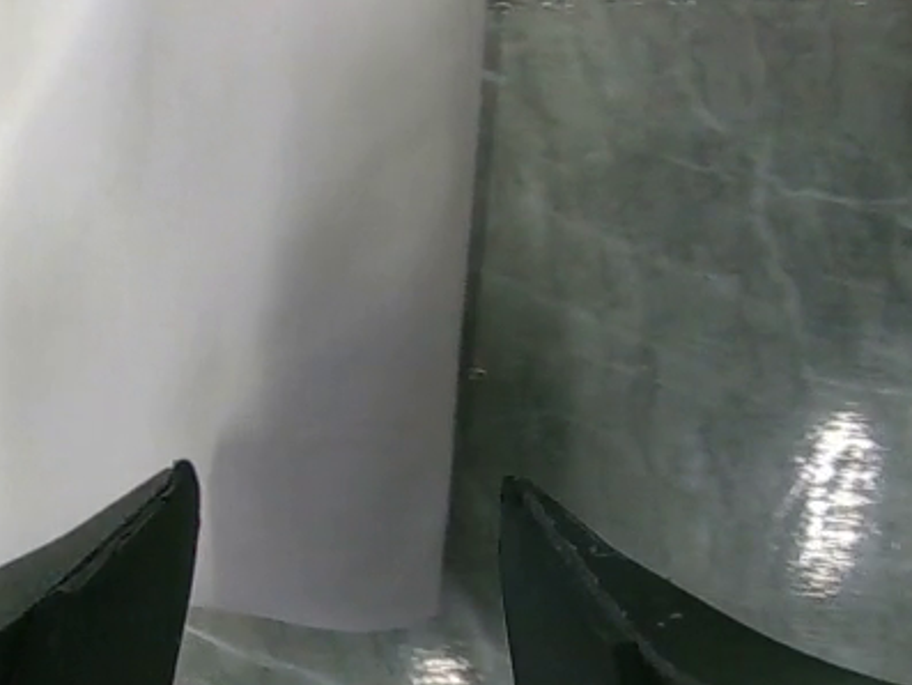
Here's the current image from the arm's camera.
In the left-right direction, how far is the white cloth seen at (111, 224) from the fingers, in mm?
50 left
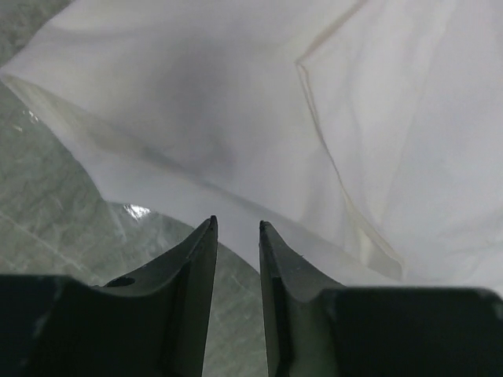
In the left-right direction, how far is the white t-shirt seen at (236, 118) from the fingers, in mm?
4 left
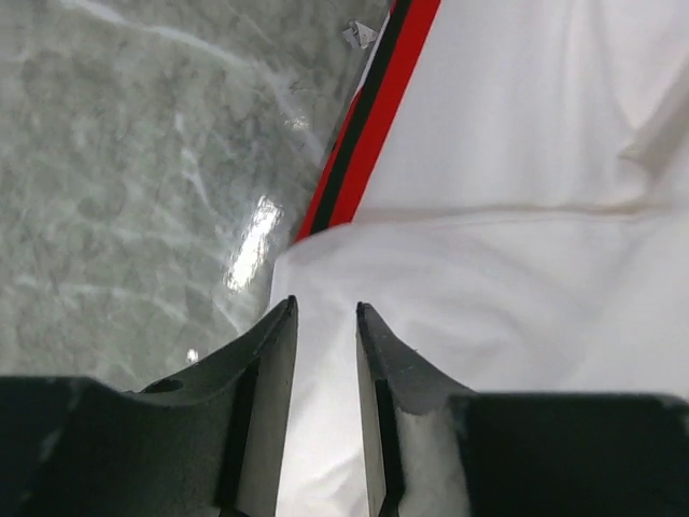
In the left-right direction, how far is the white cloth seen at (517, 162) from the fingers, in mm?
84 right
